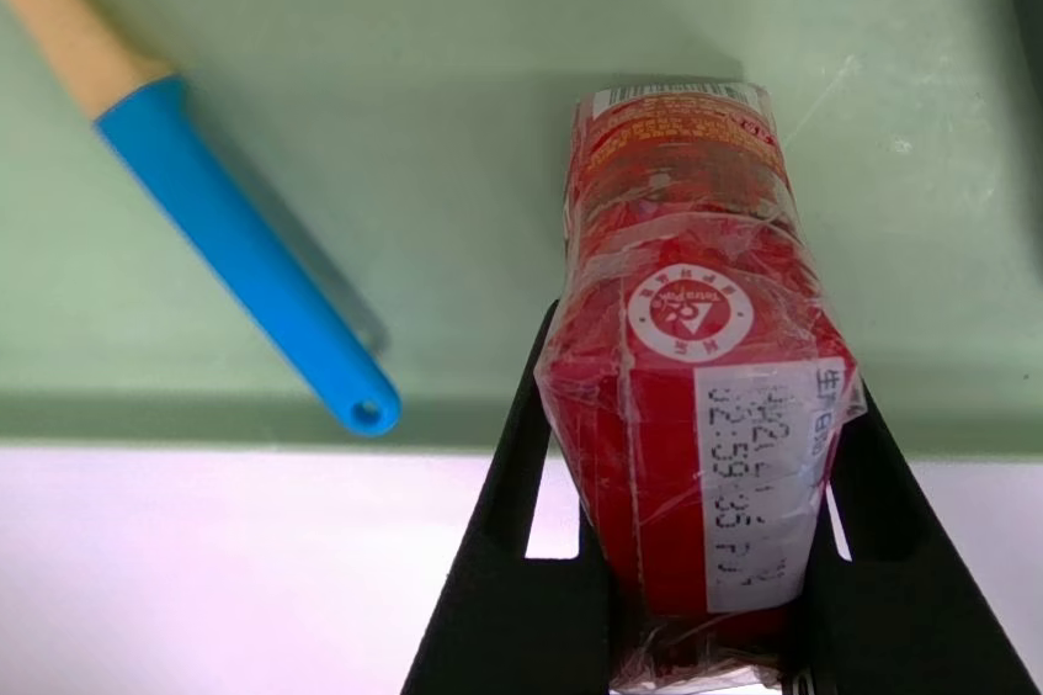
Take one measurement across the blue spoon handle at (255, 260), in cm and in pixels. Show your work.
True size ~ 7.9 cm
Edge pixels: (131, 95), (383, 431)
Size in the image = sqrt((383 - 131)**2 + (431 - 95)**2) = 420 px
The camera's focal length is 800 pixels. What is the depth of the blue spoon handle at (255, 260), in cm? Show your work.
Distance = focal length * true size / size in the image = 800 * 7.9 / 420 = 15.0 cm
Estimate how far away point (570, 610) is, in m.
0.084
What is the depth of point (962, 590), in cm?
8.6
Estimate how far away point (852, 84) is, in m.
0.154
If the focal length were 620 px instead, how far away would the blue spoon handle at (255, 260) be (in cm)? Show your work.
Distance = focal length * true size / size in the image = 620 * 7.9 / 420 = 11.7 cm
